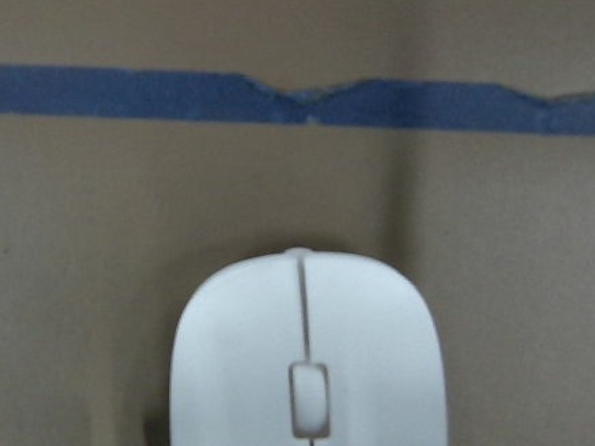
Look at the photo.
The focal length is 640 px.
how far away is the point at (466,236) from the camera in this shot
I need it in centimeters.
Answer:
14.6
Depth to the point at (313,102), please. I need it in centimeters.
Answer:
13.6
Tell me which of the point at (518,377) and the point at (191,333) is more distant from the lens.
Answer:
point at (518,377)
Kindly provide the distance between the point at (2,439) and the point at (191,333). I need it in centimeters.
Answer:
6.0
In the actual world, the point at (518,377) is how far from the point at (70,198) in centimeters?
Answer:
11.2
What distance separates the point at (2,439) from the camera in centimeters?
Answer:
14.7
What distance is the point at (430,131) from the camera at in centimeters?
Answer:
14.0
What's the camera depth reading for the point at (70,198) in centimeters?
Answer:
13.6
